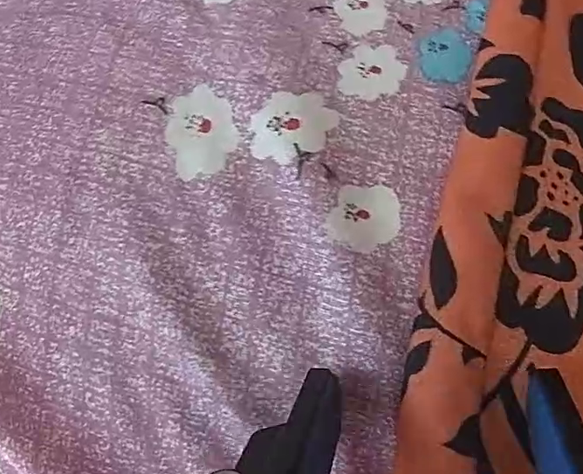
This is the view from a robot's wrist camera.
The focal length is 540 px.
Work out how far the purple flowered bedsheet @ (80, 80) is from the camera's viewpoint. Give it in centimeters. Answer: 11.1
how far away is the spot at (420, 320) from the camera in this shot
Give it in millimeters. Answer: 94
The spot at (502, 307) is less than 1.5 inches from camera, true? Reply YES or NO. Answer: NO
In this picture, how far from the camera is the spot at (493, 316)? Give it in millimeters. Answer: 92
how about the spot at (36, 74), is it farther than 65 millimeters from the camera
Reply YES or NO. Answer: YES
